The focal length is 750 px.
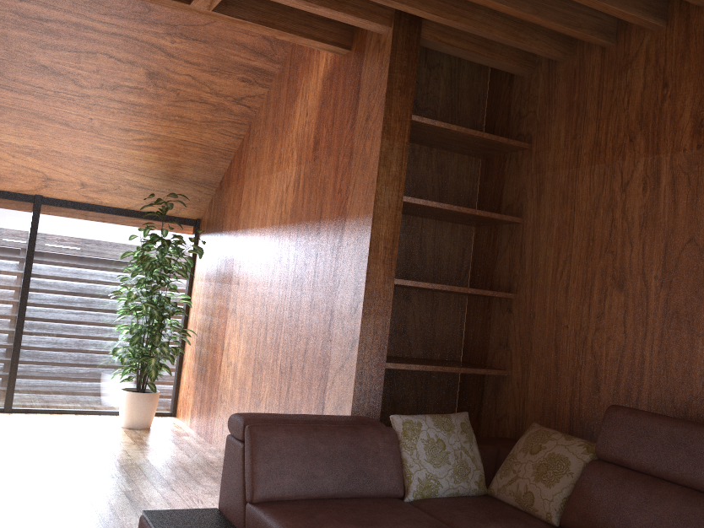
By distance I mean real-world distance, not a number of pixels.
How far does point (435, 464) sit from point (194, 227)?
11.9 feet

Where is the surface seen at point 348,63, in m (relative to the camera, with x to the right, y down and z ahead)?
(-0.02, -1.01, 3.77)

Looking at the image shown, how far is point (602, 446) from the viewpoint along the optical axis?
8.96ft

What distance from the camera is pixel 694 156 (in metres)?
2.81

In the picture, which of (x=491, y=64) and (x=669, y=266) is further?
(x=491, y=64)

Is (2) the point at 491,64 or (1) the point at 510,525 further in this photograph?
(2) the point at 491,64

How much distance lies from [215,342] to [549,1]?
322 centimetres

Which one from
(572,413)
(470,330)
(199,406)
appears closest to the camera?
(572,413)

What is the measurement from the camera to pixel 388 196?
11.0 feet

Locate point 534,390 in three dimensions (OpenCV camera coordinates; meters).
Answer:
(0.85, 0.59, 3.47)

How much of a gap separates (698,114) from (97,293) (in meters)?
4.42

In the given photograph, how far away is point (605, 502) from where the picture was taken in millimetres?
2563

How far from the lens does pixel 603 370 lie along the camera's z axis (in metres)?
3.10

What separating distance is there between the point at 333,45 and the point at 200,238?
2.64m

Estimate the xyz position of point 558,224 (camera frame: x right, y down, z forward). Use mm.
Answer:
(964, -183, 3455)

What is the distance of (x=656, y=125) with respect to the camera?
2.99 metres

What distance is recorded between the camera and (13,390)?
543 cm

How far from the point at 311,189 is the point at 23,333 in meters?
2.76

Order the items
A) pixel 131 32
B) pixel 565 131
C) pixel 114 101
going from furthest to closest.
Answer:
pixel 114 101 > pixel 131 32 > pixel 565 131

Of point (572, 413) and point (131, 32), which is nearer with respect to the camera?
point (572, 413)

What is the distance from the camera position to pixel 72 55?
4.44m

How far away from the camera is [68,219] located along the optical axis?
18.4 feet

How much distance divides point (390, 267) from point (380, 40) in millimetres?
1069
